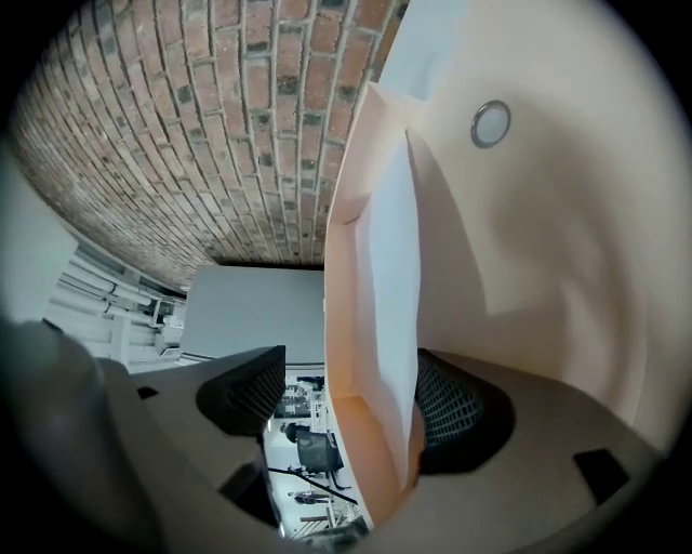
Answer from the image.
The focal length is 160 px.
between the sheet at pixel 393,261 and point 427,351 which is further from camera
That's the sheet at pixel 393,261.

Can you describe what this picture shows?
A gripper's wide-angle view shows its dark fingers around a peach-coloured, open-sided item with a white sheet-like piece inside, with a brick wall and a room with a dark chair beyond.

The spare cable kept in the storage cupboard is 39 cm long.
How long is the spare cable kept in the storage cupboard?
39 cm

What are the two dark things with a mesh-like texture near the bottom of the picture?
They are the black, textured fingertips of the gripper.

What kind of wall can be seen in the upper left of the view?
It is a wall of reddish-brown bricks with pale mortar.

